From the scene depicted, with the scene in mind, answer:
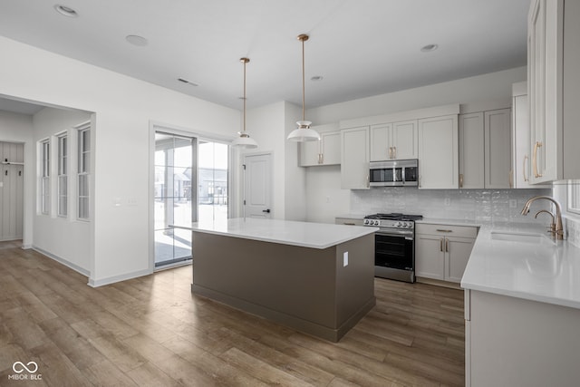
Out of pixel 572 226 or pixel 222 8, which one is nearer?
pixel 572 226

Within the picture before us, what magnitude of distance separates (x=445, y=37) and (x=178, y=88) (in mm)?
3783

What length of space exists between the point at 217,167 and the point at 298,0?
3624 mm

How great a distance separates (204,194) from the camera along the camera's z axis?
17.6 ft

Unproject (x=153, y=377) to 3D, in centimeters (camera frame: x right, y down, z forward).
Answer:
(-95, 128, 203)

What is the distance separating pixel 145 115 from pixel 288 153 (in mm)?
2392

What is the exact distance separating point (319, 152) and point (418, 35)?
2.52m

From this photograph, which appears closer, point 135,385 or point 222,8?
point 135,385

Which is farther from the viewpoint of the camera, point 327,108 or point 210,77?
point 327,108

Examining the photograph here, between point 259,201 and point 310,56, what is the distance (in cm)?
287

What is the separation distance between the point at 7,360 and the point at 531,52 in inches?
168

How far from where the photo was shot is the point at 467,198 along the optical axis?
418cm

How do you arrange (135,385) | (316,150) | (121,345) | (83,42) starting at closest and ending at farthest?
(135,385), (121,345), (83,42), (316,150)

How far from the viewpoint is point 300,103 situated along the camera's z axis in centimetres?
551

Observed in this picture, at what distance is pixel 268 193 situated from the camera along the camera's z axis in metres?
5.48

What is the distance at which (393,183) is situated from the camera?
437cm

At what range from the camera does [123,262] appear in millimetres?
4172

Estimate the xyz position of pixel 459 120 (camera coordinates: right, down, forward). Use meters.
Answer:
(2.30, -1.00, 3.96)

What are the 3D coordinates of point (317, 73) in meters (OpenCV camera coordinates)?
(0.39, -1.68, 4.07)

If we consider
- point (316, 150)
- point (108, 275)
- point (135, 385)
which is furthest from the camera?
point (316, 150)

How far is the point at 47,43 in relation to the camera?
10.7ft

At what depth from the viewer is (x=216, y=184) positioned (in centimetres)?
559

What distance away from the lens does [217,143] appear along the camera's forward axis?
5633 mm
